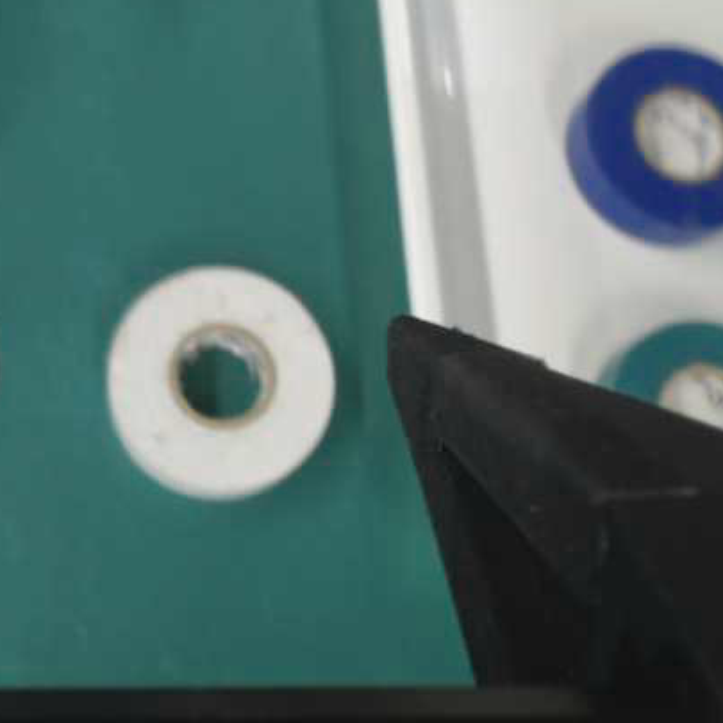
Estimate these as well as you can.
Prompt: Work out how far the white tape near <220, 381> is from the camera's viewpoint. I need it in cm.
Response: 39.6 centimeters.

Prompt: How wide is the white tape near <220, 381>, for grasping purposes, in cm?
Response: 7.4 centimeters.

